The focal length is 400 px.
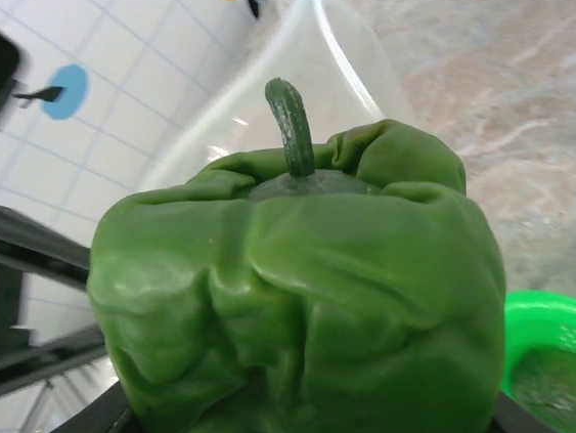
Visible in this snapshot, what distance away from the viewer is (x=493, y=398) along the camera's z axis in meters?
0.061

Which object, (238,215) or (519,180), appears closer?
(238,215)

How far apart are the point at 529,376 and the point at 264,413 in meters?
0.287

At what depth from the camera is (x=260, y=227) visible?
0.062m

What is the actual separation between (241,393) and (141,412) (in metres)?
0.016

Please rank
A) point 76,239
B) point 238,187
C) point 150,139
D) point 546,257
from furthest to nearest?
point 150,139 > point 76,239 > point 546,257 > point 238,187

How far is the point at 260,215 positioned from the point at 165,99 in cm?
68.1

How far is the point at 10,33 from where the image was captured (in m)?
0.500

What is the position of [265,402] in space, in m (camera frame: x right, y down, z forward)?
(-0.004, 0.031, 0.068)

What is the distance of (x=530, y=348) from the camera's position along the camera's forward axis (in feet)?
0.963

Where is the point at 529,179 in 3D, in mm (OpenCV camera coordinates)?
(229, -35, 372)

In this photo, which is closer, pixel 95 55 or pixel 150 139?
pixel 95 55

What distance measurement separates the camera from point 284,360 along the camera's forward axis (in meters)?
0.062

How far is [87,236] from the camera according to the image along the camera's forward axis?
650 millimetres

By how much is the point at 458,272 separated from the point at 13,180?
637 mm

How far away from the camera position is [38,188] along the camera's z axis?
576 mm

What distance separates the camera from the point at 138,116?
65.6 centimetres

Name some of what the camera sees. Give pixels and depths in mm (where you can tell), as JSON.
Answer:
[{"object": "green bell pepper", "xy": [300, 308], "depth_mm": 59}, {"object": "clear zip-top bag", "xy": [238, 114]}]
